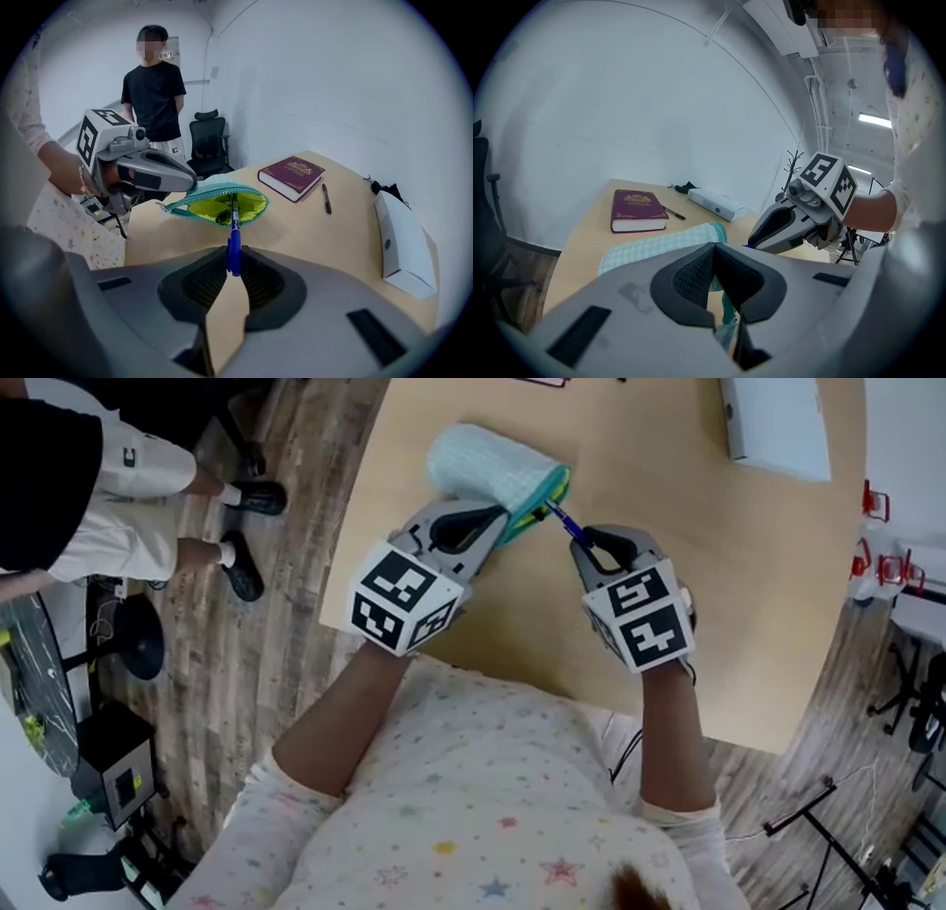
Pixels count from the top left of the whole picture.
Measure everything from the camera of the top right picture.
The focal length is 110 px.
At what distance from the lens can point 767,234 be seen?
0.186 metres

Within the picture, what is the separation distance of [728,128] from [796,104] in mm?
1998

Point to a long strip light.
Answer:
(875,118)

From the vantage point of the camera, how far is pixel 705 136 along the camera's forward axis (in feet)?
2.765

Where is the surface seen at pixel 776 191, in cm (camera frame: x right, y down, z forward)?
(126.4, 5.6, 199.2)

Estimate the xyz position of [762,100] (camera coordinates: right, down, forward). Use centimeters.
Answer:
(60.4, -104.6, 105.3)

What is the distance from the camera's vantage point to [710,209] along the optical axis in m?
0.589

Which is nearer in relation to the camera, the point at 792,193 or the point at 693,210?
the point at 792,193

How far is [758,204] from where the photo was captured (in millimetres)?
1698

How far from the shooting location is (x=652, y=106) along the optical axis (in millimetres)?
564

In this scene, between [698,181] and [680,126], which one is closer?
[680,126]

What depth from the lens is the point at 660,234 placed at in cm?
29.4

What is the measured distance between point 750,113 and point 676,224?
1250 mm

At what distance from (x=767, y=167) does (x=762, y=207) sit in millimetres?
703

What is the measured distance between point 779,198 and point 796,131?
151.0cm

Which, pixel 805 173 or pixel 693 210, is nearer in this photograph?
pixel 805 173

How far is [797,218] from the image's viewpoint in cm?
14.2

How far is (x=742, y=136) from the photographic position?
1069mm

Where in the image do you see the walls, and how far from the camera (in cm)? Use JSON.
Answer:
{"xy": [620, 110], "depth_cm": 46.7}
